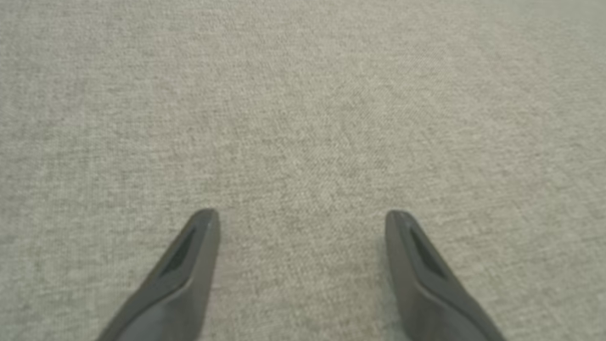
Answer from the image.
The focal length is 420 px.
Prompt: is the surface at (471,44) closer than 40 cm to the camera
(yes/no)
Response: yes

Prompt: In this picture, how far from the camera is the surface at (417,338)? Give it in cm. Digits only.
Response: 8.2

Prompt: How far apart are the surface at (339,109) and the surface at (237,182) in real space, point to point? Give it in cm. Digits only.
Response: 4.9

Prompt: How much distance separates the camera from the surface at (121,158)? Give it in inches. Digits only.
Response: 4.4

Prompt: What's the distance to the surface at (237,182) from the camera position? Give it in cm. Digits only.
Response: 11.2

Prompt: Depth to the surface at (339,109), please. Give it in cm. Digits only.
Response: 14.3

